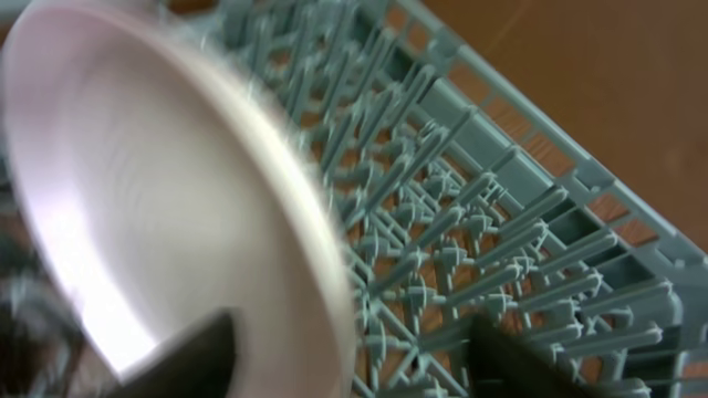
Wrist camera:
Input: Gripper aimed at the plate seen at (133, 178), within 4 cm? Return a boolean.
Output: false
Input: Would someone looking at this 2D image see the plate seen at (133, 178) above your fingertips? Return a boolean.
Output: true
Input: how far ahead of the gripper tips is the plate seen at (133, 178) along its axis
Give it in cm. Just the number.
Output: 5.7
